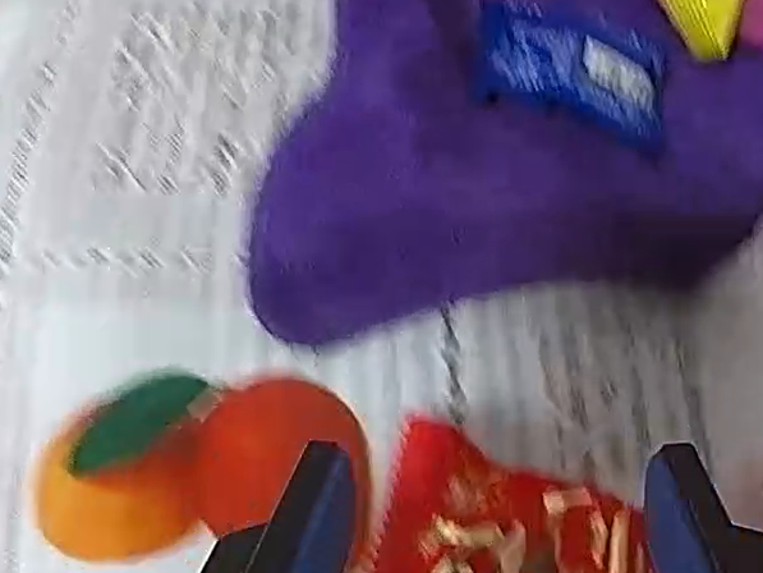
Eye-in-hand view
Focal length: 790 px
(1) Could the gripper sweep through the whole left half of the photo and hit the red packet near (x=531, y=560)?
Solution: No
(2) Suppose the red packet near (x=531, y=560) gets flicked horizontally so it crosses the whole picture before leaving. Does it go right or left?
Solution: Left
